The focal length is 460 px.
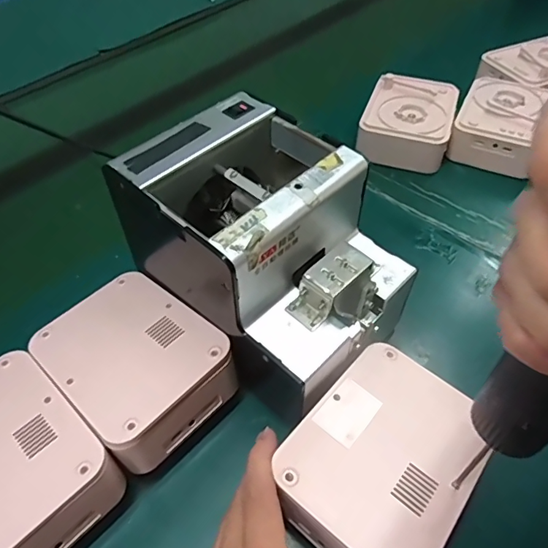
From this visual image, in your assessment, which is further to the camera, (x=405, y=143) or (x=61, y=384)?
(x=405, y=143)

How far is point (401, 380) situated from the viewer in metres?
0.309

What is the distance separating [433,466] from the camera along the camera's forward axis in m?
0.270

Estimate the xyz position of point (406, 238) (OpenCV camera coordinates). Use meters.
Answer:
(0.130, -0.035, 0.456)

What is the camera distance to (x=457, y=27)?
908 mm

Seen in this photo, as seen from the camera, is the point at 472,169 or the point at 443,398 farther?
the point at 472,169

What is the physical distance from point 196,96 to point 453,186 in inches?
14.29

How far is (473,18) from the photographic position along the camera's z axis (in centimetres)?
90.8

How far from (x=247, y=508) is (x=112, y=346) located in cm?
14.4

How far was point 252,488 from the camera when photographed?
0.828 feet

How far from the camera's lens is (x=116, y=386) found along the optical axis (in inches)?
11.73

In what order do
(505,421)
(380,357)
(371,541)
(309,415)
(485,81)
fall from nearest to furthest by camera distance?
(505,421), (371,541), (309,415), (380,357), (485,81)

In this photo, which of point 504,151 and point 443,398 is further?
point 504,151

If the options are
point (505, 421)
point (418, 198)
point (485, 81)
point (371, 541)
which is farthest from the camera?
point (485, 81)

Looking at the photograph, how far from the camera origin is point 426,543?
24.2 cm

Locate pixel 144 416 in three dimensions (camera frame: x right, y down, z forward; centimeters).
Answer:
(-7.8, 8.6, 28.0)

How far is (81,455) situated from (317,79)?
637mm

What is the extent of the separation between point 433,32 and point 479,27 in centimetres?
8.8

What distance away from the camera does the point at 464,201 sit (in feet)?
1.604

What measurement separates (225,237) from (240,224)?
1.3 centimetres

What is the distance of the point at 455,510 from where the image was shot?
255 mm

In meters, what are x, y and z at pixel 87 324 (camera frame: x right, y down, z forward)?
(-0.136, 0.037, 0.336)

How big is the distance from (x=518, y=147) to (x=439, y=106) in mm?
97
